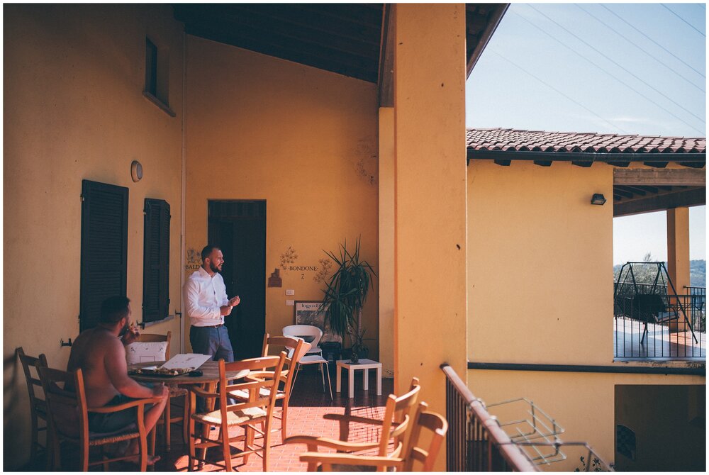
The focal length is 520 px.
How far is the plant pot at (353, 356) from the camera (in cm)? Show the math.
Edges: (343, 353), (367, 356)
Physical size ≈ 32.5 cm
Size in pixels = √((367 − 343)² + (356 − 353)²) = 24 px
Distance from the camera = focal length × physical size ÷ size in pixels = 520 × 32.5 ÷ 24 = 704.2 cm
